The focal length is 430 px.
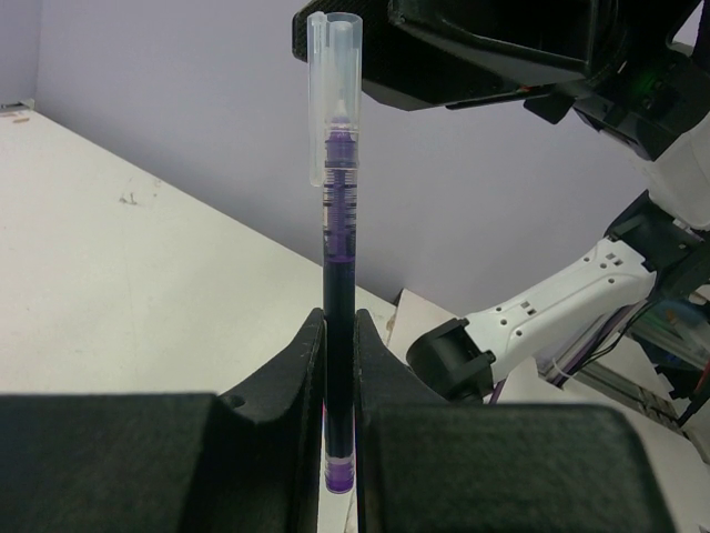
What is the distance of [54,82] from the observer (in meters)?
0.736

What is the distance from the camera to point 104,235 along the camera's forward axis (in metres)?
0.556

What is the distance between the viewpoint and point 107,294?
1.583 feet

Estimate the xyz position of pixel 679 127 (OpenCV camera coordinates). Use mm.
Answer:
(186, -83, 250)

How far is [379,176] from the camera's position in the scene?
2.283 feet

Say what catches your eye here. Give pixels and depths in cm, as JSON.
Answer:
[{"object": "pen", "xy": [337, 223], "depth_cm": 11.8}]

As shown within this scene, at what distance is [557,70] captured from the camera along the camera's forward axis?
14.0 cm

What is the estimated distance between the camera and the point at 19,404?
0.111ft

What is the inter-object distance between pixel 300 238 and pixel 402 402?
0.700 meters

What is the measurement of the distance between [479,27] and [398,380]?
105 millimetres

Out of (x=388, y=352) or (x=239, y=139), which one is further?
(x=239, y=139)

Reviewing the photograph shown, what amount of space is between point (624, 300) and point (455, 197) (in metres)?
0.319

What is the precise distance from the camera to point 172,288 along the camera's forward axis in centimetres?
53.5

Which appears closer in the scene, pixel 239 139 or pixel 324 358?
pixel 324 358

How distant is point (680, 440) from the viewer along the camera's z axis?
0.793 metres

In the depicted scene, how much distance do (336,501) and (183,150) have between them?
609 millimetres

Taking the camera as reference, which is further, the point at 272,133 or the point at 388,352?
the point at 272,133

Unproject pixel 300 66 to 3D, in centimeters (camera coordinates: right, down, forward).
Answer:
(-9.3, -30.5, 64.6)
